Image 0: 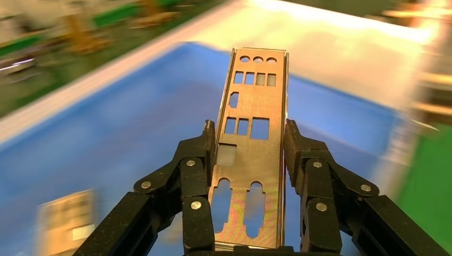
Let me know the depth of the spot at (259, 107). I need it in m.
0.185
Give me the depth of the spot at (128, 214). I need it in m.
0.095
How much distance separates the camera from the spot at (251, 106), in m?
0.187
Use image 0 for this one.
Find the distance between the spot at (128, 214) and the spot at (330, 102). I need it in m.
0.372
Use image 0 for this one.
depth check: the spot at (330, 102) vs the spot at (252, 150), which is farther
spot at (330, 102)
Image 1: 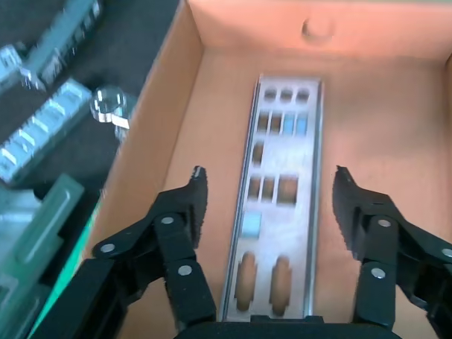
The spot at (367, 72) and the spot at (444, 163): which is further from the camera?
spot at (367, 72)
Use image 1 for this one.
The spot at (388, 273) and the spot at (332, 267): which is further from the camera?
spot at (332, 267)
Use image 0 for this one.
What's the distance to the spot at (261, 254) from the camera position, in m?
0.072
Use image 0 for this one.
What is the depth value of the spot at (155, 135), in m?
0.430
